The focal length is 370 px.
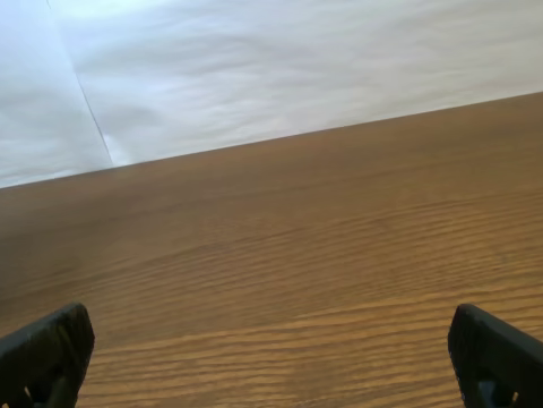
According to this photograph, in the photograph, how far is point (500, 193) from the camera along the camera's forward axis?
422mm

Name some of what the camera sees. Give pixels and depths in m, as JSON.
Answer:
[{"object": "white wall", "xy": [249, 68], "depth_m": 0.574}]

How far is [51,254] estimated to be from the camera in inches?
17.67

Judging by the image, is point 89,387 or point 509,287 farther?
point 509,287

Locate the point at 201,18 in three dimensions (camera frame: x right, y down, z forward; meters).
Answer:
(-0.099, -0.264, 0.529)

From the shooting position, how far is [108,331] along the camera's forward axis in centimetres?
33.3

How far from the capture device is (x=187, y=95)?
587 millimetres

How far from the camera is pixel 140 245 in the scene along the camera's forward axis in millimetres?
438

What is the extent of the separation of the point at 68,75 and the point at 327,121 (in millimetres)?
412

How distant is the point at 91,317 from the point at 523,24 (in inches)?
28.25

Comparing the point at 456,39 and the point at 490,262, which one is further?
the point at 456,39

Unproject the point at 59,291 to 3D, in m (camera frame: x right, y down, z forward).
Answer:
(-0.225, 0.093, 0.388)

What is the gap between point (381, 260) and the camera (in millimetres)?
360

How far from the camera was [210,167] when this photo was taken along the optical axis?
587mm

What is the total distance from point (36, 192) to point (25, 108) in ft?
0.437

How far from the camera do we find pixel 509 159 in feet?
1.569

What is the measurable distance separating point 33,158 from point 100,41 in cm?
23.7

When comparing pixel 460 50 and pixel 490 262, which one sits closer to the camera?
pixel 490 262
